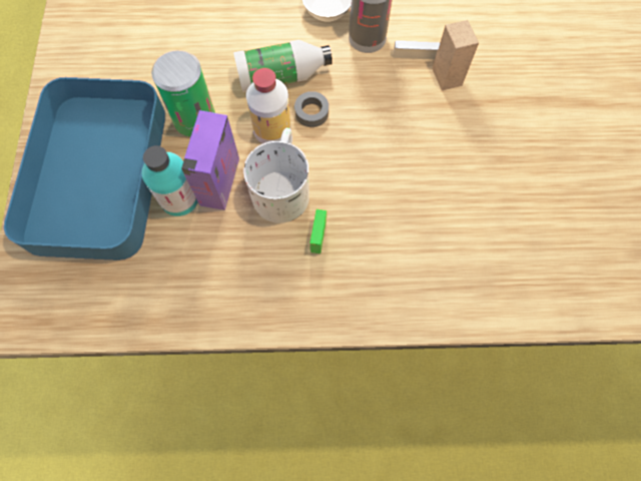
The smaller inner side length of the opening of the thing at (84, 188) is 16.6 centimetres.
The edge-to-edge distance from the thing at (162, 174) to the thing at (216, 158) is 0.4 centimetres.
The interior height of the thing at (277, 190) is 8.2 centimetres.
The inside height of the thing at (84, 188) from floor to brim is 4.7 centimetres.
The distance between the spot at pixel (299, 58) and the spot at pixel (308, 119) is 9.1 centimetres.
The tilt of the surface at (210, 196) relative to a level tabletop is 90°.
